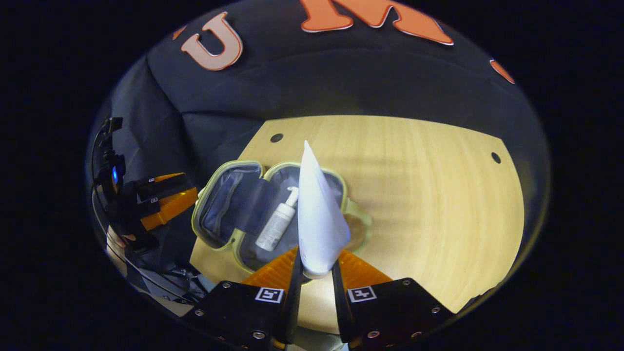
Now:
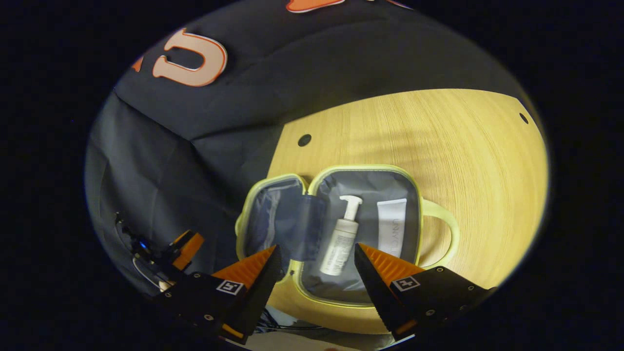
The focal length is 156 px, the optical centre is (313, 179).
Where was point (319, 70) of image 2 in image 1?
[306, 83]
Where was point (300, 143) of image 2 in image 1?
[272, 139]
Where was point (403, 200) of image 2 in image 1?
[333, 197]
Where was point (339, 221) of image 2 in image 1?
[280, 205]
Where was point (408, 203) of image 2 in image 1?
[335, 200]
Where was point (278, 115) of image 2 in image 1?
[262, 112]
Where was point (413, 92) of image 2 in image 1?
[383, 117]
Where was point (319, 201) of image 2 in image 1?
[270, 187]
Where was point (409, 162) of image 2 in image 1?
[352, 171]
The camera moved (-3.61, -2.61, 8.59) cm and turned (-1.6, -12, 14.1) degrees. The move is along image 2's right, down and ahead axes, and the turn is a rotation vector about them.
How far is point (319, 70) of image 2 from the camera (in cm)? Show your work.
In image 1: (306, 83)
Lens distortion: too large to triangulate
Depth: about 30.7 cm
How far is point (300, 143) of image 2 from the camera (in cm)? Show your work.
In image 1: (272, 139)
Lens distortion: too large to triangulate
Depth: about 53.4 cm
